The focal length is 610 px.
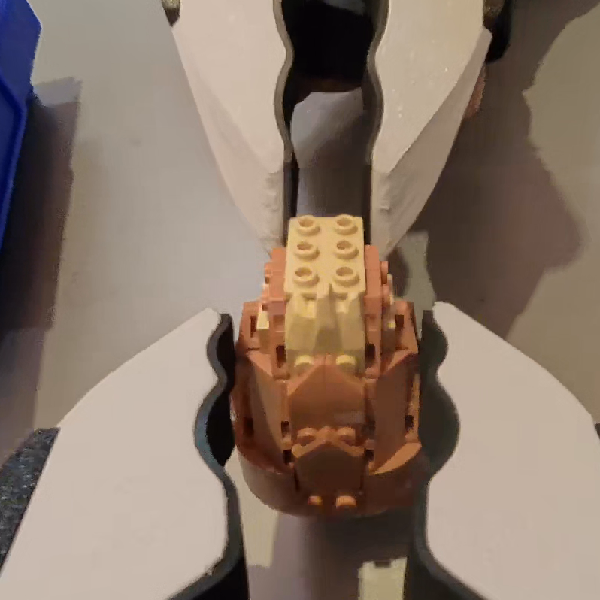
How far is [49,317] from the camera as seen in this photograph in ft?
0.814

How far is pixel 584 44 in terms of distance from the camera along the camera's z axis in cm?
27.1

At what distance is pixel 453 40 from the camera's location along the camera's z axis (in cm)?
13.7

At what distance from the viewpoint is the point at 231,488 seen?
8.0 cm

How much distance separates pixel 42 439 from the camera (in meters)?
0.090

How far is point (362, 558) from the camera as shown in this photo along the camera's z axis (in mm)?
171

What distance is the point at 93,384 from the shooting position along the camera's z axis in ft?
0.741

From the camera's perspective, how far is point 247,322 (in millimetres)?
138
